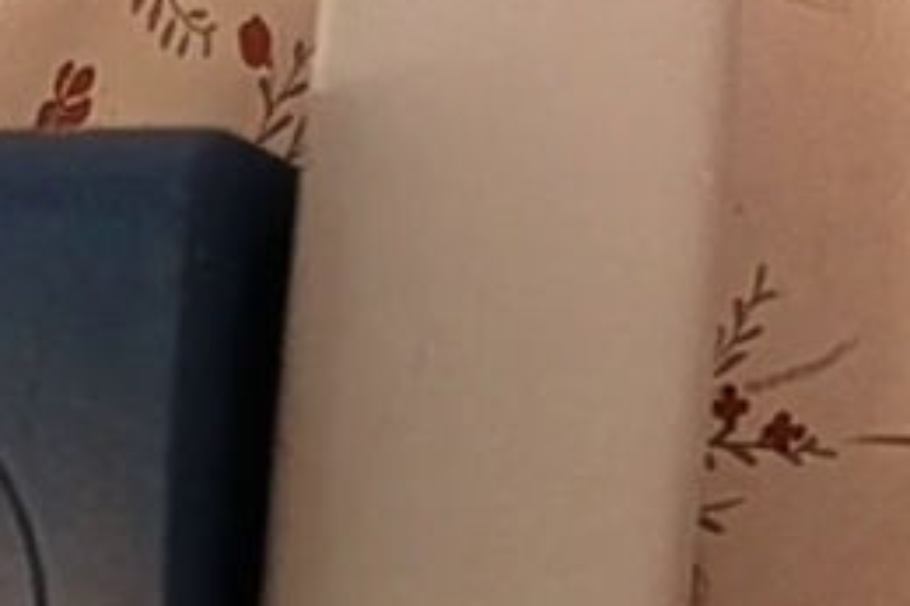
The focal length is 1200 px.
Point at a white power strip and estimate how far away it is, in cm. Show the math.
Location: (512, 285)
Opposite edges: (277, 410), (702, 447)
Apparent size = sqrt((702 - 277)**2 + (447 - 410)**2) = 427 px
Actual size ~ 2.6 cm
Depth = focal length * actual size / apparent size = 1200 * 2.6 / 427 = 7.3 cm
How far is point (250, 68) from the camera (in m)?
0.169
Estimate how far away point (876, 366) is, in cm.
10.8
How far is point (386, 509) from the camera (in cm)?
7.2
